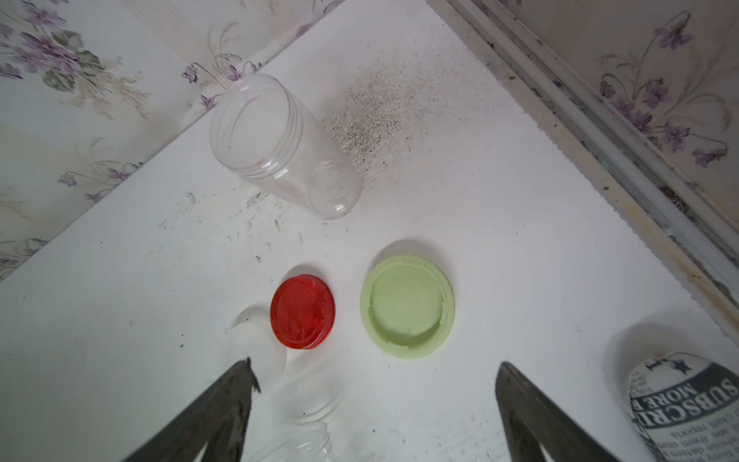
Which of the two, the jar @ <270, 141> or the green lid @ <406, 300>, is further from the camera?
green lid
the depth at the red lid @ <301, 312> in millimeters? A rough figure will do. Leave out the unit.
242
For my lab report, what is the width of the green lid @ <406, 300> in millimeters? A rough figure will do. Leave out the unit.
79
